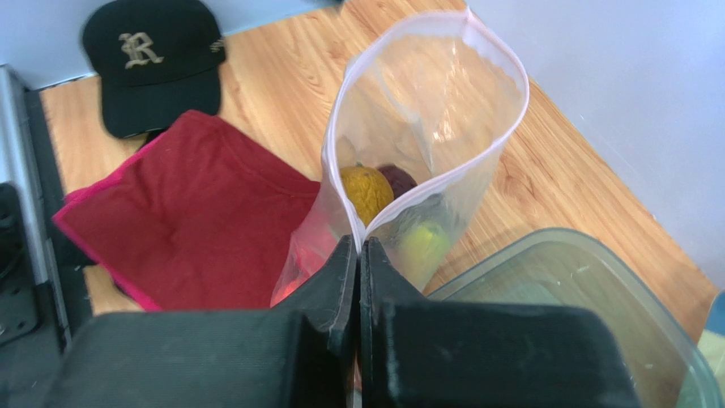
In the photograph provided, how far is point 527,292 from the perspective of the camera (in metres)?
0.455

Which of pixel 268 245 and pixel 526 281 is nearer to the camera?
pixel 268 245

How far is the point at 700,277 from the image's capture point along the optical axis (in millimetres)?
481

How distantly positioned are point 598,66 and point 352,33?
14.89 inches

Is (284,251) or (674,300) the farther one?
(674,300)

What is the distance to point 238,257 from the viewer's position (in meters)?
0.411

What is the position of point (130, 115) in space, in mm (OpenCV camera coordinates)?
(-312, -119, 497)

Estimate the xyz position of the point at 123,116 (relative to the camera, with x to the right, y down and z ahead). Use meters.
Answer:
(-0.322, -0.119, 0.498)

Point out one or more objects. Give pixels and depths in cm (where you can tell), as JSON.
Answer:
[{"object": "orange pumpkin", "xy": [366, 191]}, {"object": "black cap", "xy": [153, 64], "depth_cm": 50.8}, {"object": "pale-pink zipper", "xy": [334, 149]}, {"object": "dark plum", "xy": [396, 179]}, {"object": "clear rigid tub", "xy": [587, 288]}]

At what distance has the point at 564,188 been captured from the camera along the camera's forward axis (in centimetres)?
52.4

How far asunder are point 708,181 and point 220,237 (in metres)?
0.583

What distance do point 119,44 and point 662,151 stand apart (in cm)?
73.7

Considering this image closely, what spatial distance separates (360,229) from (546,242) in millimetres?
346

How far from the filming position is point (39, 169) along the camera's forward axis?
0.489 metres

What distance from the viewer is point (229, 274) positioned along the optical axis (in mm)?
404

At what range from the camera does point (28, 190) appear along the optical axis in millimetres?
466

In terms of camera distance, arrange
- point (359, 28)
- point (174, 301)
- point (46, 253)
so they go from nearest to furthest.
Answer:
point (174, 301) → point (46, 253) → point (359, 28)

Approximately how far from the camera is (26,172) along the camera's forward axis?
1.563ft
